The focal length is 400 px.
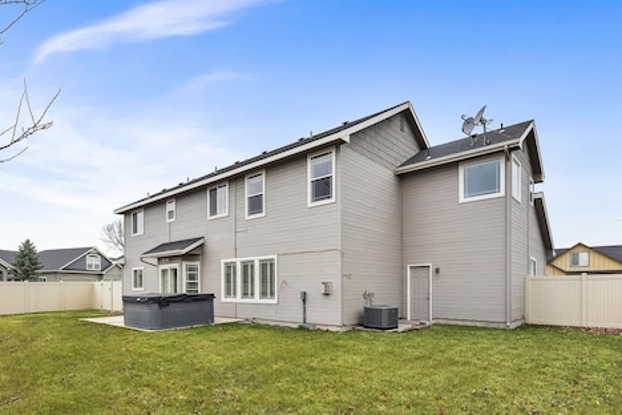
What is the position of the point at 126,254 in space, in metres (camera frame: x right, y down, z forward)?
(-9.32, 2.40, 19.19)

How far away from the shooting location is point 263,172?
13.1 metres

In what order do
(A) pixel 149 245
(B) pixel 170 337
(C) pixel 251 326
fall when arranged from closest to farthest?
(B) pixel 170 337 → (C) pixel 251 326 → (A) pixel 149 245

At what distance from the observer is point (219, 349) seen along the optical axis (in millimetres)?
8160

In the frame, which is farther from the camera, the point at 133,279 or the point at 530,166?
the point at 133,279

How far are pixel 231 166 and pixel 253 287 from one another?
4.58 metres

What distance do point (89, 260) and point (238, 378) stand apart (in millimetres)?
34157

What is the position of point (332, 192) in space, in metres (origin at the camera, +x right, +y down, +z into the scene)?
(0.57, -0.40, 11.27)

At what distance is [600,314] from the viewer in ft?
38.5

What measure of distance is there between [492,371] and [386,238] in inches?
260

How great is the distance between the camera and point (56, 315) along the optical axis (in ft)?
52.4

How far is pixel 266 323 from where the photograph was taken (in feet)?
39.8

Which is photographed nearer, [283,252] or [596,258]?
[283,252]

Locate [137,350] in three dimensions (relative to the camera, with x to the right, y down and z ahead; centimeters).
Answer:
(-375, 309, 809)

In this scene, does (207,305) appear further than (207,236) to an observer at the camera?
No

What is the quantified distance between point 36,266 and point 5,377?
2994 cm

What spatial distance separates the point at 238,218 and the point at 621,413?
10.9 metres

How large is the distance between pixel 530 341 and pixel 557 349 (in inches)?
34.6

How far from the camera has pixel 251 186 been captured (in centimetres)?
1343

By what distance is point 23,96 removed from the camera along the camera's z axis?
224 centimetres

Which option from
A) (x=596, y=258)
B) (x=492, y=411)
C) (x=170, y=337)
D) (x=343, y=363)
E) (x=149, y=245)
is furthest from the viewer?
(x=596, y=258)

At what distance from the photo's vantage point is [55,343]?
8784mm

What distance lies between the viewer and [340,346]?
844 cm
